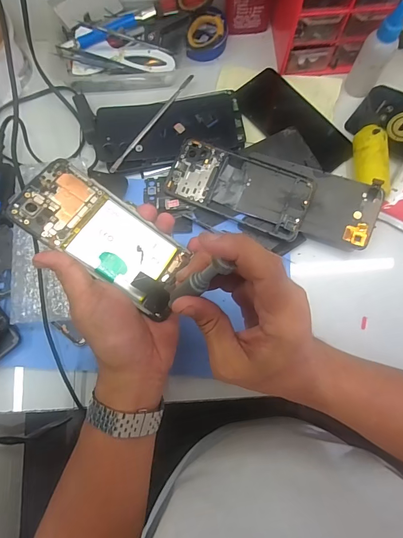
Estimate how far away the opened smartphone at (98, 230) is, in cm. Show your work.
Opposite edges: (12, 200), (170, 313)
True size across the line of sight ≈ 16.8 cm
Apparent size = sqrt((170 - 12)^2 + (313 - 200)^2) = 194 px
Focal length ≈ 340 px
Depth = focal length * true size / apparent size = 340 * 16.8 / 194 = 29.4 cm
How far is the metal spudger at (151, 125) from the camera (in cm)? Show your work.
Opposite edges: (191, 74), (110, 172)
True size across the line of sight ≈ 15.2 cm
Apparent size = sqrt((191 - 110)^2 + (172 - 74)^2) = 127 px
Depth = focal length * true size / apparent size = 340 * 15.2 / 127 = 40.7 cm
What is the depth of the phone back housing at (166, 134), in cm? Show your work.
Opposite edges: (93, 144), (243, 124)
True size across the line of sight ≈ 18.3 cm
Apparent size = sqrt((243 - 93)^2 + (144 - 124)^2) = 151 px
Depth = focal length * true size / apparent size = 340 * 18.3 / 151 = 41.2 cm
